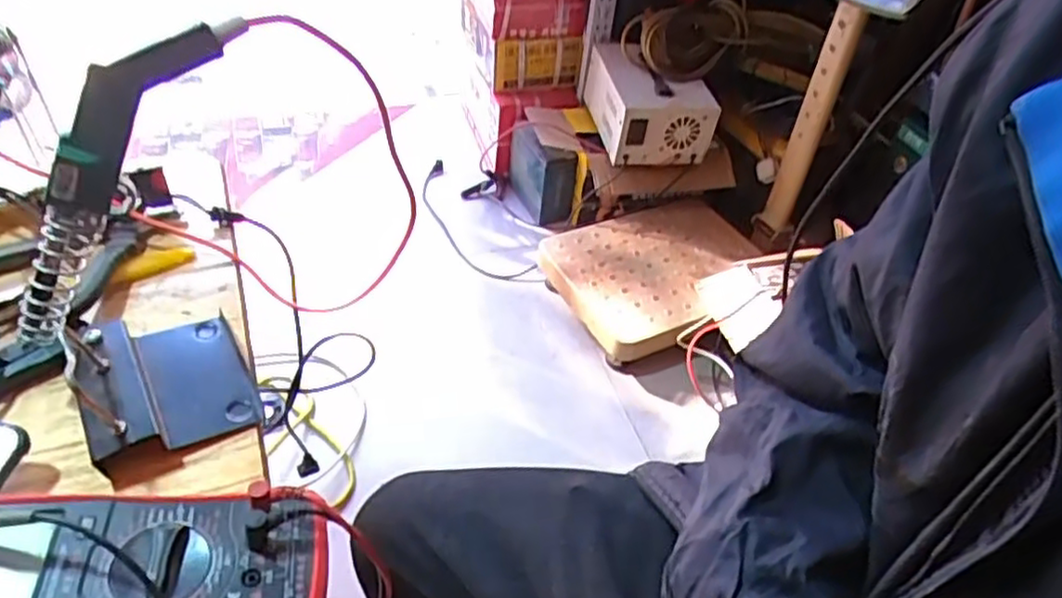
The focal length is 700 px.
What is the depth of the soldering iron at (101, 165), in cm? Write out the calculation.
Opposite edges: (233, 18), (29, 340)
Real span across the view ≈ 21.7 cm
Span in pixels = √((233 - 29)² + (340 - 18)²) = 381 px
Depth = focal length · real span / span in pixels = 700 · 21.7 / 381 = 39.9 cm
